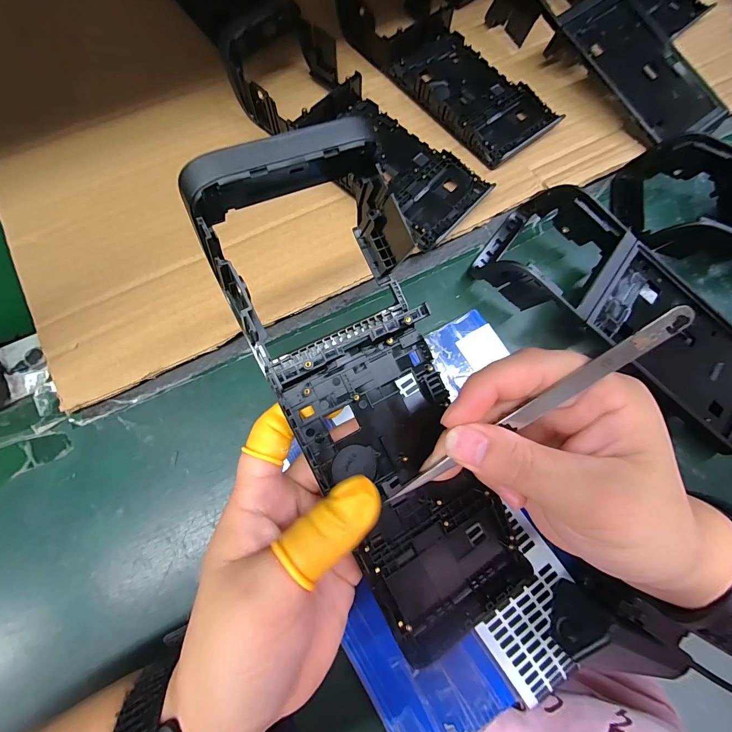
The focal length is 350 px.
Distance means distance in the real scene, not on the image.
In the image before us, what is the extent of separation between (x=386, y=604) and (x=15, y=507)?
9.41 inches

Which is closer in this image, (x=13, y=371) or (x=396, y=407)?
(x=396, y=407)

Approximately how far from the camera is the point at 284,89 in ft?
0.990

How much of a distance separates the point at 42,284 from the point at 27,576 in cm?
19.0

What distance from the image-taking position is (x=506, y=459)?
12.8 cm

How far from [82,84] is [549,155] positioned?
1.321ft

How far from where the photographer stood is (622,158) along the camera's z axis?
0.928 feet

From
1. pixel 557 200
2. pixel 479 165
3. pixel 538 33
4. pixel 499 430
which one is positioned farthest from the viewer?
pixel 538 33

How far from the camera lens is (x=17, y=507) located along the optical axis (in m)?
0.217

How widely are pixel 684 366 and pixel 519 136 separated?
0.214m

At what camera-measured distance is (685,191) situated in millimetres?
299

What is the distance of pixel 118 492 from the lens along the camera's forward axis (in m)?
0.219

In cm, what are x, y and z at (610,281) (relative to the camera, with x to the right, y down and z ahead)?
(16.0, -5.5, 23.0)

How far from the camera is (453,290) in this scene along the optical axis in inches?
10.33

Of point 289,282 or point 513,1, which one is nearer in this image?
point 289,282

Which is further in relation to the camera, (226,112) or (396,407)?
(226,112)

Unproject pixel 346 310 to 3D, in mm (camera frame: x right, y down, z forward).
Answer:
(-14, -40, 255)

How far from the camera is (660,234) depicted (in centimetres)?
25.9

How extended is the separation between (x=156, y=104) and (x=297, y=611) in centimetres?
39.5

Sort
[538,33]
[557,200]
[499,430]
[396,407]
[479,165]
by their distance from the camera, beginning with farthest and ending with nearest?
1. [538,33]
2. [479,165]
3. [557,200]
4. [396,407]
5. [499,430]

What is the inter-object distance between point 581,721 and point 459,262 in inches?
11.71

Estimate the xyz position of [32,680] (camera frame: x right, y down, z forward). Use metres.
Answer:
(-0.187, 0.176, 0.191)

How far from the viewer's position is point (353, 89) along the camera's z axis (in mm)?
285
